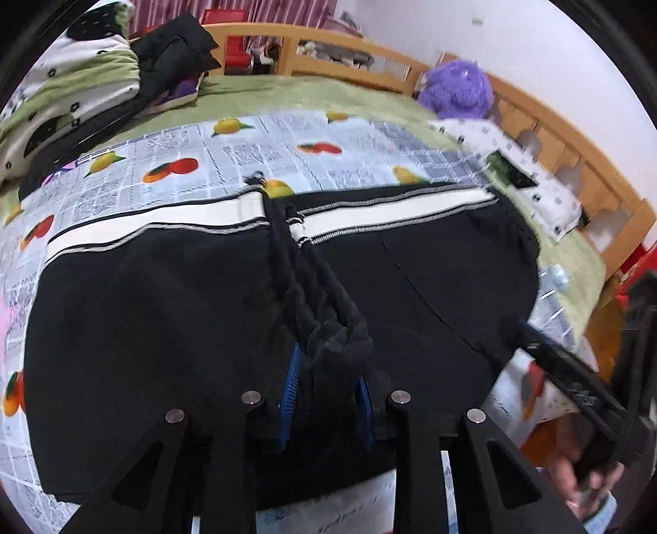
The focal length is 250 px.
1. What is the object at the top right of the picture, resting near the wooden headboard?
It is a fluffy purple object that resembles a plush toy.
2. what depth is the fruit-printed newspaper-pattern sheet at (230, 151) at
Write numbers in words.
thirty-three centimetres
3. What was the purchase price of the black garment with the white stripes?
The price of the garment cannot be determined from the photo.
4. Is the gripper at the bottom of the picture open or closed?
The gripper is open.
